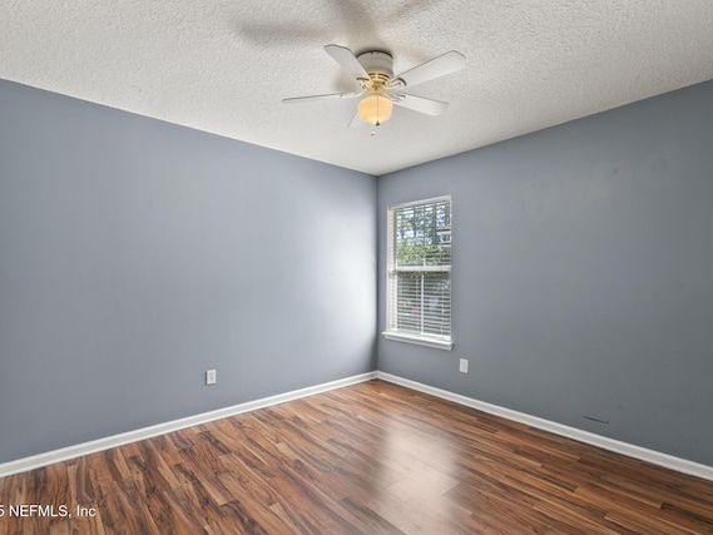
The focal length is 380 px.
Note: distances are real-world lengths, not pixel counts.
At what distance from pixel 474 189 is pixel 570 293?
1.30m

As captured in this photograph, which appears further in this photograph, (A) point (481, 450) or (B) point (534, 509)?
(A) point (481, 450)

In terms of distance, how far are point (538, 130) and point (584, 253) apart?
3.66 feet

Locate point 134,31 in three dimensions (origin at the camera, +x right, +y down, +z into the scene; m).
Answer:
(-1.13, -1.20, 1.96)

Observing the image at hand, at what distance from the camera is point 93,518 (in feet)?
6.59

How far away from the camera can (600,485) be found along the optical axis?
2281mm

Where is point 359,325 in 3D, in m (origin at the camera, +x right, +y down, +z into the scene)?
(0.03, 0.67, 4.45)

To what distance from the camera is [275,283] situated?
374 centimetres

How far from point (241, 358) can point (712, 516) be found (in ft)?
10.9

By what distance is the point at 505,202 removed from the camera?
3449 mm

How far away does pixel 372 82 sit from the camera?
2130 mm

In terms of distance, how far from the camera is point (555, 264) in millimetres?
3113

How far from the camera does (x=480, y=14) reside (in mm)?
1803

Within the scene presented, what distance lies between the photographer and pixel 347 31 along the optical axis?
1.94 m

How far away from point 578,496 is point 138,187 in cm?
360

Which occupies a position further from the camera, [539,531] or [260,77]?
[260,77]

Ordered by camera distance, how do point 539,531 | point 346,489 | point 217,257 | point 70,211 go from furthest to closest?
point 217,257
point 70,211
point 346,489
point 539,531

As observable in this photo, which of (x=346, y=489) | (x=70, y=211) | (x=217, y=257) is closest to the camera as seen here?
(x=346, y=489)

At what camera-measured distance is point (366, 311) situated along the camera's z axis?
179 inches

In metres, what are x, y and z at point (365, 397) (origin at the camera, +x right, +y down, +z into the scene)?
(0.09, 1.32, 3.87)

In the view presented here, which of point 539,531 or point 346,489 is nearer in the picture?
point 539,531

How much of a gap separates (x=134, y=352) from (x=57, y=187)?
1.27 m

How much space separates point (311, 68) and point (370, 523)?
2.54 m
